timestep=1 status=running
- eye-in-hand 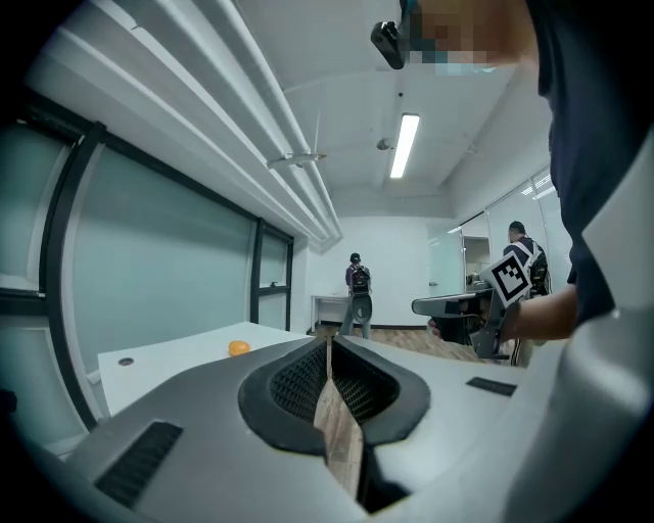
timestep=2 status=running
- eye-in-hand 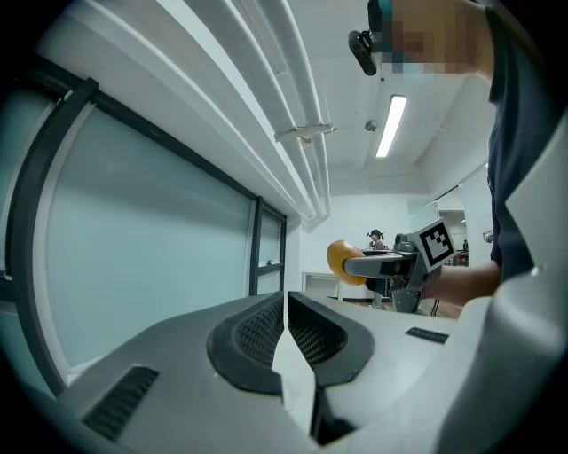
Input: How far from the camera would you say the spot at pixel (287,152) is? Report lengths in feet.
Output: 3.7 ft
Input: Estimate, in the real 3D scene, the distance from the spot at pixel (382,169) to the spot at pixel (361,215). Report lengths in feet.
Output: 4.7 ft
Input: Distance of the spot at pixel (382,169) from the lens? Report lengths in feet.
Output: 9.8 ft
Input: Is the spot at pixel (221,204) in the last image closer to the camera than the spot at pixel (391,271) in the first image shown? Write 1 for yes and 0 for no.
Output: 1
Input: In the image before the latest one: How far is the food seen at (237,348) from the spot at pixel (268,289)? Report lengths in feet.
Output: 5.2 ft
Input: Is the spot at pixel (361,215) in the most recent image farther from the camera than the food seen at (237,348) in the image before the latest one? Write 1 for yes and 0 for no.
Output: 1
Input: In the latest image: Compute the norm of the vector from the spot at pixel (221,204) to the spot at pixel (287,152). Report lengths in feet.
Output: 2.5 ft
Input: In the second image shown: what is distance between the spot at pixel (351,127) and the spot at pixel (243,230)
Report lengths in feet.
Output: 8.8 ft
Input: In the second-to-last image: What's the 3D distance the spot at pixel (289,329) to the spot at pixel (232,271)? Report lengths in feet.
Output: 5.2 ft
